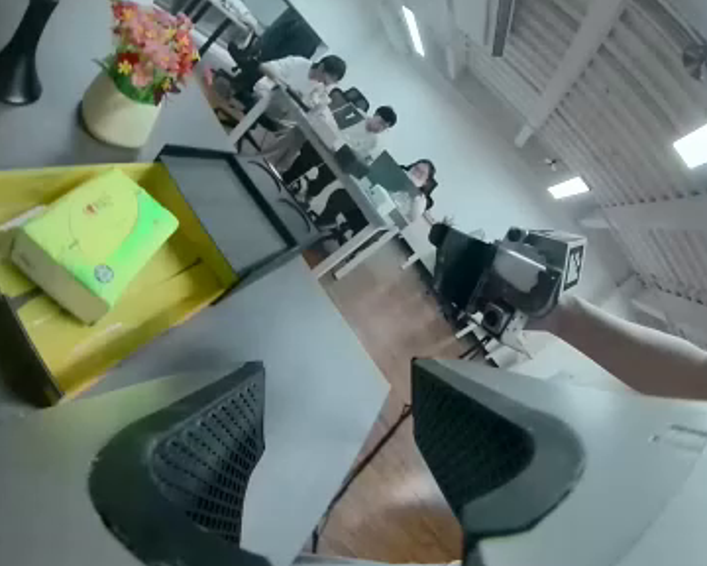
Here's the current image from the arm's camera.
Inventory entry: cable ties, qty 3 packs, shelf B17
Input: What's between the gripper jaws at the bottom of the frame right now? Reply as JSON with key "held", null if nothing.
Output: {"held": null}
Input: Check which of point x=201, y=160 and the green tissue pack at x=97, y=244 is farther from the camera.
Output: Point x=201, y=160
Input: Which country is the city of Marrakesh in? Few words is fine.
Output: It's in Morocco
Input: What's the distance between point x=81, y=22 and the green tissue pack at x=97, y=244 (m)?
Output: Approximately 0.62 metres
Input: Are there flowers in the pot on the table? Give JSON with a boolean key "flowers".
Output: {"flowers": true}
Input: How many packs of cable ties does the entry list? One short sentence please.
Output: The entry lists 3 packs of cable ties.
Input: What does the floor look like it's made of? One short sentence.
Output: The floor looks like it's made of wood.
